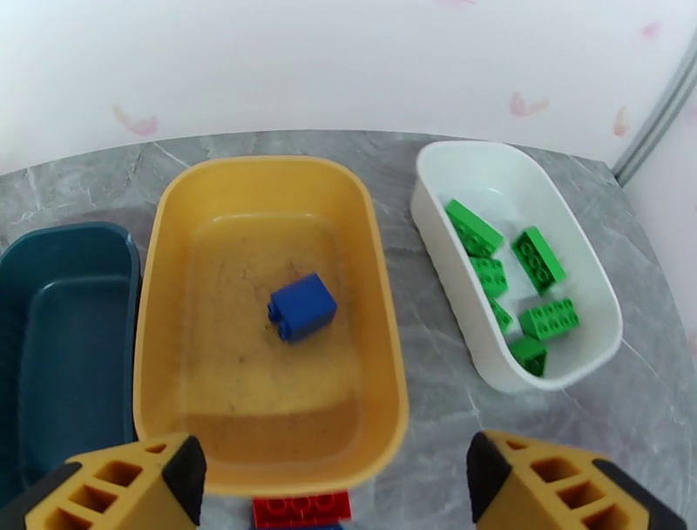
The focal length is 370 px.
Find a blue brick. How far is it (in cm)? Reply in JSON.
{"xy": [303, 306], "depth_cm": 25.9}
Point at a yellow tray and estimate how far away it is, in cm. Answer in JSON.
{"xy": [301, 418], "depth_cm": 24.9}
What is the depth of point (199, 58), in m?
0.300
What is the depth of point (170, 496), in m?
0.067
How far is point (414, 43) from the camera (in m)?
0.321
